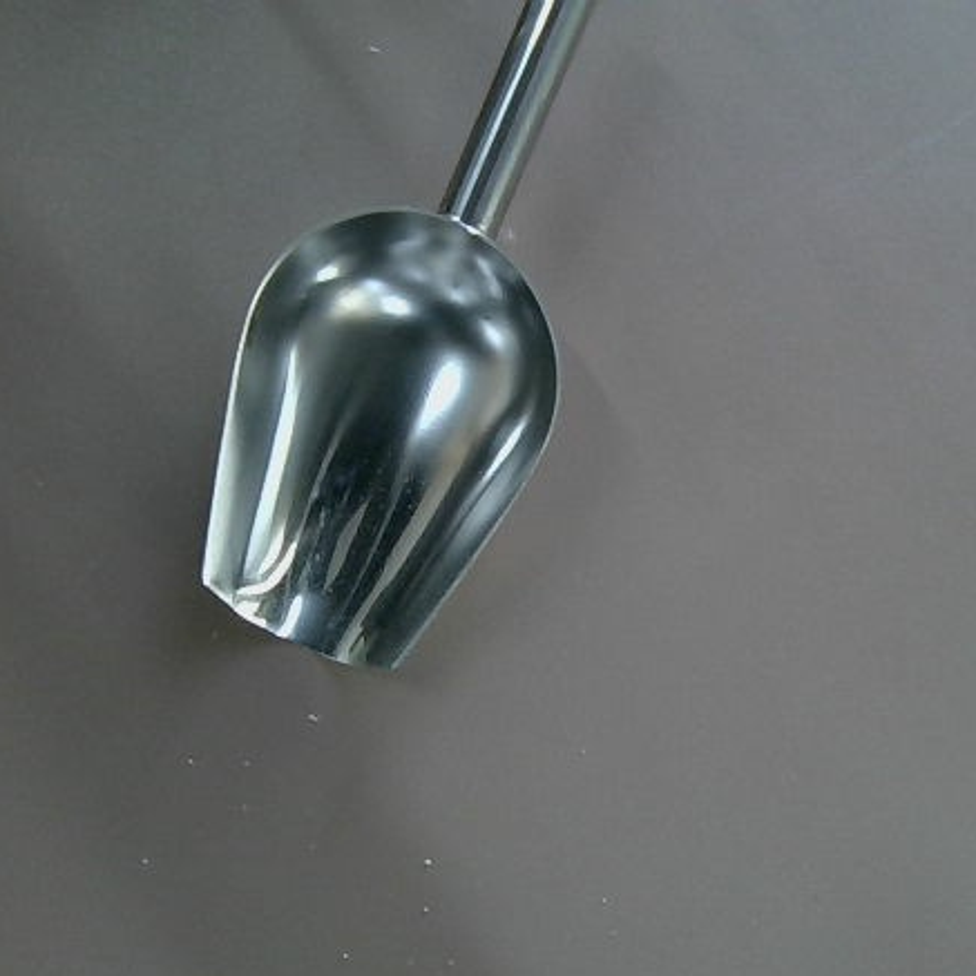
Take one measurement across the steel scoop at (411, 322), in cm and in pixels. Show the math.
Actual size ~ 8.9 cm
Endpoints: (254, 297), (552, 345)
Size in pixels = sqrt((552 - 254)**2 + (345 - 297)**2) = 302 px
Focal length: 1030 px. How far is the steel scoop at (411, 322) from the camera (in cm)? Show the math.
Distance = focal length * actual size / size in pixels = 1030 * 8.9 / 302 = 30.4 cm
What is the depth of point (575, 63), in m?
0.34
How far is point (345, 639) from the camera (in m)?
0.34
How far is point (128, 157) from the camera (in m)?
0.34
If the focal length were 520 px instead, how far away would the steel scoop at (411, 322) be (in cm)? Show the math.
Distance = focal length * actual size / size in pixels = 520 * 8.9 / 302 = 15.3 cm
